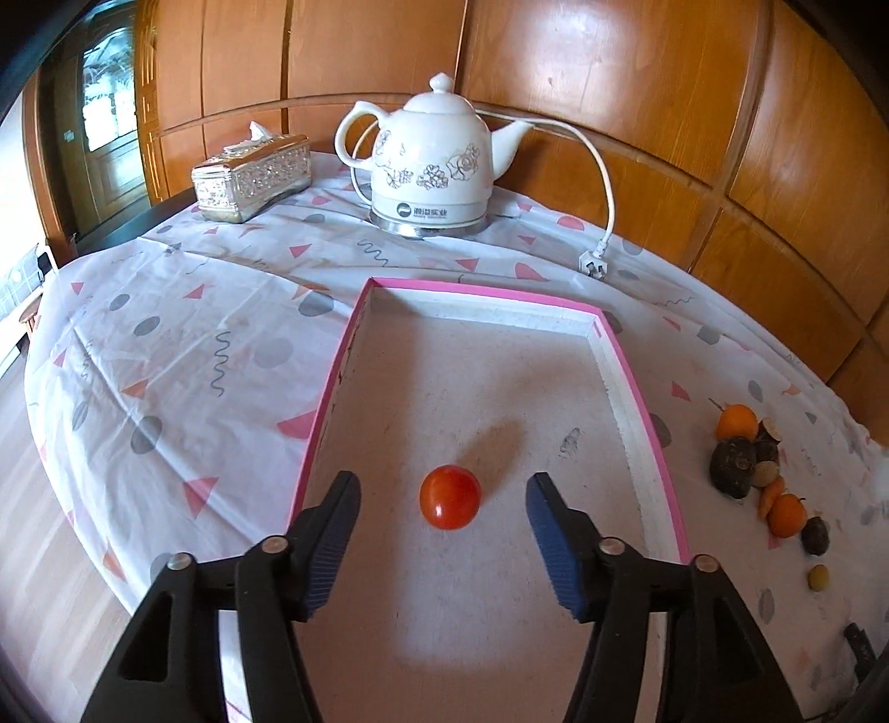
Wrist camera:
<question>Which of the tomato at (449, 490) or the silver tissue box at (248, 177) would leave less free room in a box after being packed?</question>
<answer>the silver tissue box</answer>
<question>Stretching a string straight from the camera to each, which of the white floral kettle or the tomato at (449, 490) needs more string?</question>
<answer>the white floral kettle</answer>
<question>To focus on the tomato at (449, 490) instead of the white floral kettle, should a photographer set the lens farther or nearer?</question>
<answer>nearer</answer>
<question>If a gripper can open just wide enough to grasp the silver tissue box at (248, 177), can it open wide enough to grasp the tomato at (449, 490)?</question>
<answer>yes</answer>
